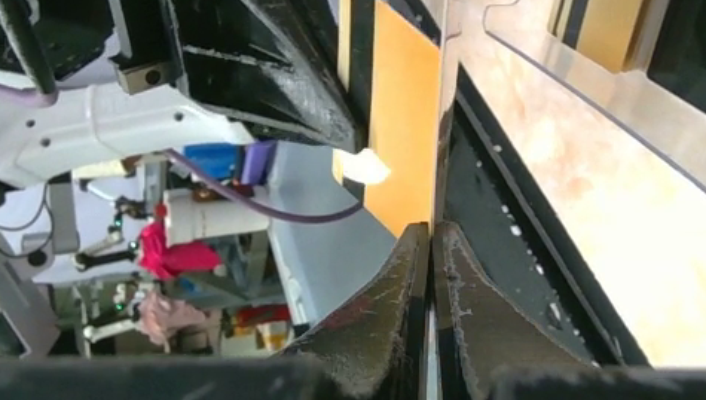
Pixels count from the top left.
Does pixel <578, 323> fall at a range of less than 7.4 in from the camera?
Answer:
No.
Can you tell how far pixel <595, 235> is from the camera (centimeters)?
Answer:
37.0 cm.
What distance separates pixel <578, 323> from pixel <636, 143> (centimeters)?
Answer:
12.7 cm.
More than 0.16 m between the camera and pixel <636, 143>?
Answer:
Yes.
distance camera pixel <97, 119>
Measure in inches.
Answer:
20.5 in.
